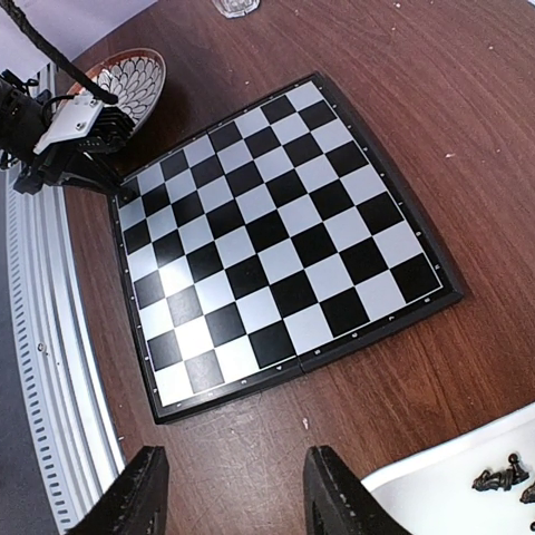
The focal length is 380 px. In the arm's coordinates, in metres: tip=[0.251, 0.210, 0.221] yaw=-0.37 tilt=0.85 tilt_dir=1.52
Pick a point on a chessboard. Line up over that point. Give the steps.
Chessboard: at (280, 250)
Spot straight below the gripper: (328, 425)
Offset right in the image ≈ -0.026 m
Offset up in the image ≈ 0.148 m
Image right, in the arm's axes = (cos(yaw), sin(yaw)) = (cos(-0.37), sin(-0.37)) = (0.932, -0.362)
Image up, in the arm's axes = (-sin(yaw), cos(yaw)) = (0.362, 0.932)
Move = offset right × image right + offset up × image up = -0.026 × (0.932, -0.362) + 0.148 × (0.362, 0.932) = (0.029, 0.147) m
Target = tip + move = (0.251, 0.210) + (0.029, 0.147) = (0.280, 0.357) m
Length of the move = √(0.029² + 0.147²) = 0.150 m
Lined up to begin with (within 0.02 m)? 0.150 ≥ 0.02, so no
